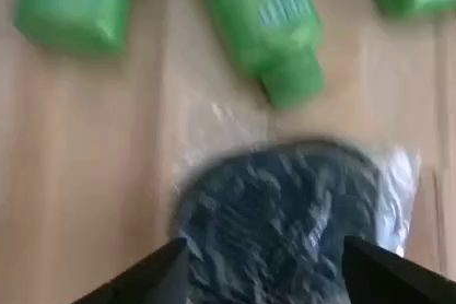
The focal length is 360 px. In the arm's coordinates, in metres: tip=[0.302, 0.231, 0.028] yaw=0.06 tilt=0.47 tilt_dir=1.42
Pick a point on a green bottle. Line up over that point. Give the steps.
Green bottle: at (268, 22)
Where the gripper would land: (258, 244)
Offset right in the image ~ 0.002 m
Offset up in the image ~ 0.081 m
Image right, in the arm's axes = (cos(yaw), sin(yaw)) = (cos(0.06), sin(0.06)) = (0.998, 0.060)
Image up, in the arm's axes = (-sin(yaw), cos(yaw)) = (-0.060, 0.998)
Move = offset right * image right + offset up * image up = 0.002 * (0.998, 0.060) + 0.081 * (-0.060, 0.998) = (-0.003, 0.081) m
New position = tip + move = (0.302, 0.231) + (-0.003, 0.081) = (0.299, 0.312) m
Distance to move = sqrt((-0.003)**2 + 0.081**2) = 0.081 m
Lined up already (within 0.02 m)? 0.081 >= 0.02, so no
